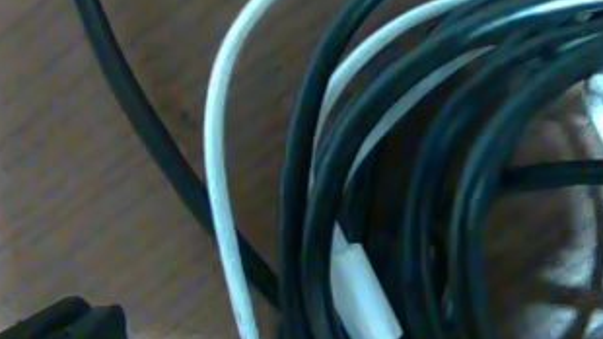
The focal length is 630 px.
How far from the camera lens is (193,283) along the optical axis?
0.130 metres

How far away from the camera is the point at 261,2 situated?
4.24 inches

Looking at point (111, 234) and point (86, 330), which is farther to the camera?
point (111, 234)

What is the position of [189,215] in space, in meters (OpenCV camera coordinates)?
(-0.021, 0.009, 0.128)

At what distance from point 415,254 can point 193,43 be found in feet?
0.201

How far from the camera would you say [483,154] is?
0.077 metres

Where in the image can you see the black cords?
(415,133)

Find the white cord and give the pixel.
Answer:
(216, 125)

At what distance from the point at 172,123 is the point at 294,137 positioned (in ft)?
0.112

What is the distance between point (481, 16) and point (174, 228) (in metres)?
0.074

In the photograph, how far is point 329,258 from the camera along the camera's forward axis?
101 millimetres

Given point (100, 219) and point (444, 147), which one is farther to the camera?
point (100, 219)

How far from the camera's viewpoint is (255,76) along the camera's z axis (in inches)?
4.84

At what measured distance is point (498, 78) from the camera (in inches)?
3.29

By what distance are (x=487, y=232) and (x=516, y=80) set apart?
44 millimetres

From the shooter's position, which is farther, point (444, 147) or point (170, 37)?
point (170, 37)

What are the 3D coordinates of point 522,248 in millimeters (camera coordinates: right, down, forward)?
(42, 15, 118)

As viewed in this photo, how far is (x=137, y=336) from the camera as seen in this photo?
13.2 cm

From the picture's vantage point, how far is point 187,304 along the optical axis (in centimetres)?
13.0
